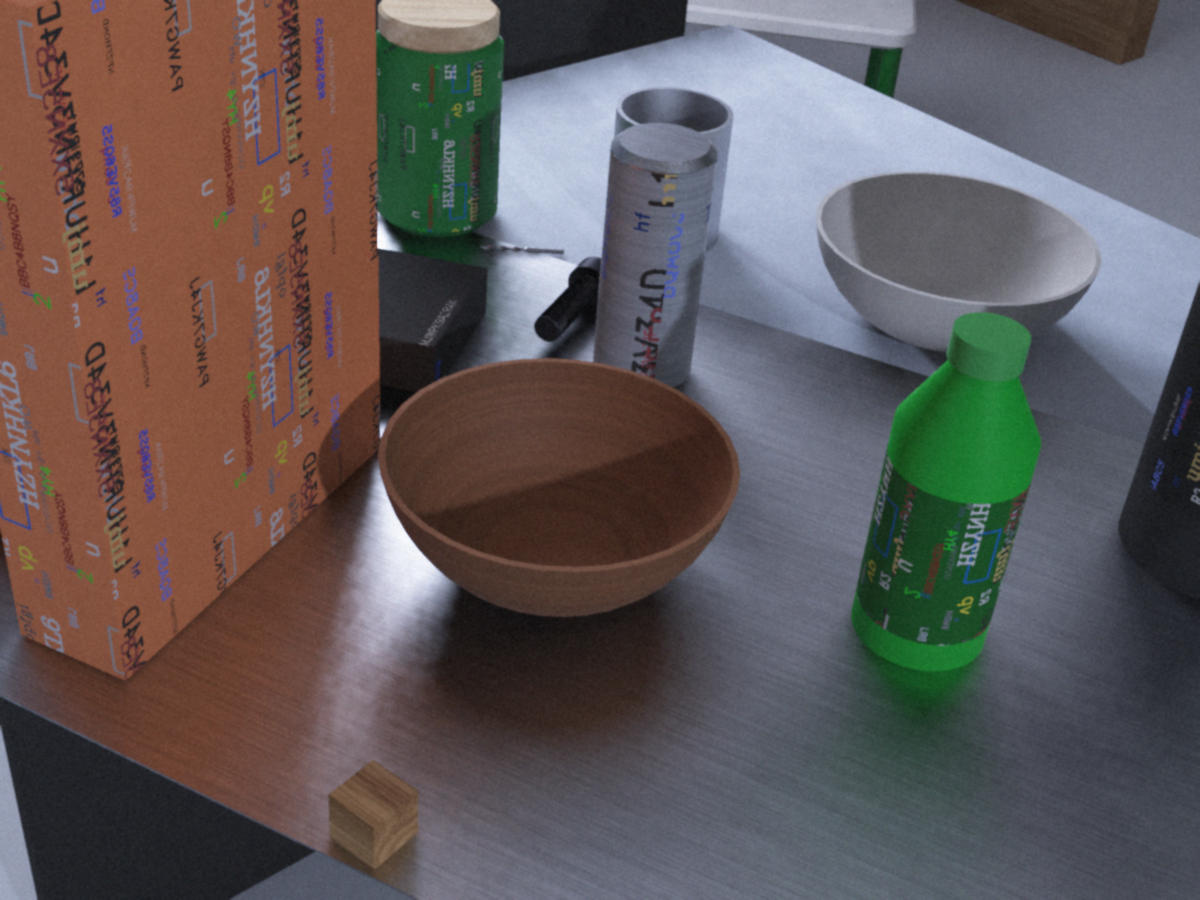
1. What's farther from the viewpoint: the bowl at (951, 253) or the block at (373, 814)? Answer in a sentence.
Out of the bowl at (951, 253) and the block at (373, 814), the one further from the camera is the bowl.
2. Which one is deeper in the image, the surface at (231, 200) or the bolt at (571, 300)? Answer in a sentence.
In this photo, of the bolt at (571, 300) and the surface at (231, 200), the more distant one is the bolt at (571, 300).
3. Is the surface at (699, 381) nearer to the point the photo was taken from than the surface at (1016, 369)?
No.
4. How long would a straight line from the surface at (1030, 298) to the surface at (1016, 369) be? Answer in a sentence.
Measured in 3D, the distance from the surface at (1030, 298) to the surface at (1016, 369) is 13.2 inches.
